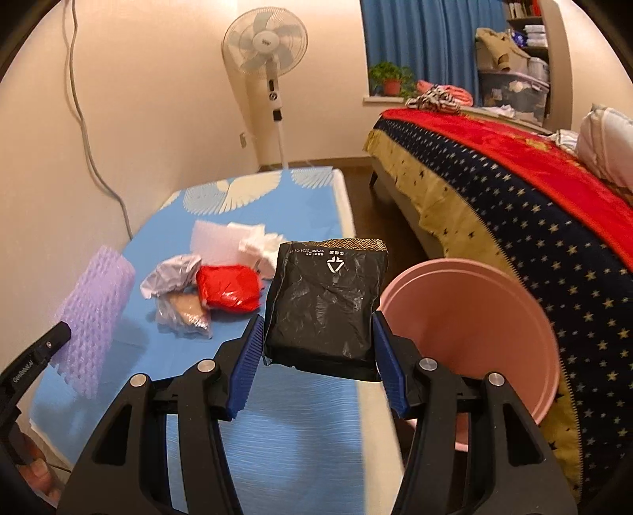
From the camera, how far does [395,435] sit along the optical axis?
0.144 meters

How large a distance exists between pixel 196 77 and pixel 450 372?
105.7cm

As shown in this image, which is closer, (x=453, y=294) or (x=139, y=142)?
(x=453, y=294)

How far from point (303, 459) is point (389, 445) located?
64mm

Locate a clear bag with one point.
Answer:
(186, 317)

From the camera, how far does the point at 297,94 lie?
1252 mm

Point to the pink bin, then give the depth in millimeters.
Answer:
[475, 329], 309 millimeters

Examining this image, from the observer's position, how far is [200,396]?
0.060m

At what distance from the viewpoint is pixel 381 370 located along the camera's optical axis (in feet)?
0.304

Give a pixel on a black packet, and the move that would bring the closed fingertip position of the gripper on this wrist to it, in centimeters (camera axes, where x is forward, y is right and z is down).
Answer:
(325, 305), offset (-0.2, 0.3, -1.3)

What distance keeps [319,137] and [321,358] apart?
62.25 inches

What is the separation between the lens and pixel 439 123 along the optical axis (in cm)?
53.6

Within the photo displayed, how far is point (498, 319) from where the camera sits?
27.3 centimetres

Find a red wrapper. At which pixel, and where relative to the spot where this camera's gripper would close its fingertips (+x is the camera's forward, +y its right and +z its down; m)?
(230, 291), offset (0.117, -0.093, -0.003)

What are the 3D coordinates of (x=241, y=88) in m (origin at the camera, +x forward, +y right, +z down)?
(1.139, -0.446, -1.022)

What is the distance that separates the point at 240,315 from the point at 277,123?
1266mm

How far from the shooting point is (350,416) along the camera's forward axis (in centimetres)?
15.3

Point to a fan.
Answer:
(264, 48)

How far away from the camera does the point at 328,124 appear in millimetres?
1392

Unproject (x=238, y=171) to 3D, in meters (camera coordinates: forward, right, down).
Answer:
(1.175, -0.409, -0.466)

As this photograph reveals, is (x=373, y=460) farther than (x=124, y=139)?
No

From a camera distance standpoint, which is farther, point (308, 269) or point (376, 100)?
point (376, 100)
